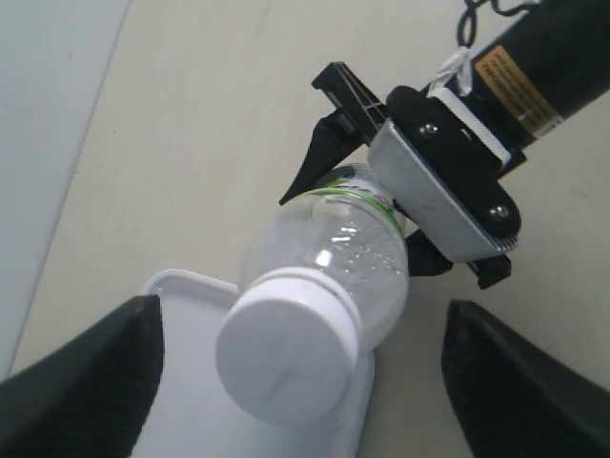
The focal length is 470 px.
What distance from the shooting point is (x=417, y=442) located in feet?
1.044

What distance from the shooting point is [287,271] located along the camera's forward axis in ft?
0.488

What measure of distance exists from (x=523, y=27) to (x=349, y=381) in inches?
7.56

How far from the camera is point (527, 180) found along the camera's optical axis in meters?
0.332

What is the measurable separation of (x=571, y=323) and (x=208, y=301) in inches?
10.14

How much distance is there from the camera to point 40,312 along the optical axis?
16.16 inches

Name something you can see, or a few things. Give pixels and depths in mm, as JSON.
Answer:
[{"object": "cap", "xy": [287, 358], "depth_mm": 127}]

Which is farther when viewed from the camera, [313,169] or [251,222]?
[251,222]

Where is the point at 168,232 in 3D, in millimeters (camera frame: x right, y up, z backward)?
(-113, -21, -394)

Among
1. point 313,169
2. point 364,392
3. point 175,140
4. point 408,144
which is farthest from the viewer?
point 175,140

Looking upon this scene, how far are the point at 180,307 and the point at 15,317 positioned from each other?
0.147 m

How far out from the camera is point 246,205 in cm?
38.1

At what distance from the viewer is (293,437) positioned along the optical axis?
13.23 inches

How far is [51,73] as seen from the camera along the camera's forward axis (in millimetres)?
378

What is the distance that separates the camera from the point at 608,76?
0.216 metres

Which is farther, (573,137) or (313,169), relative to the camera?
(573,137)

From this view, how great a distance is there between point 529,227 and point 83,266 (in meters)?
0.357

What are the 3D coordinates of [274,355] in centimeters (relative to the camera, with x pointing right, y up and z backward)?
(-0.8, -4.0, -12.8)
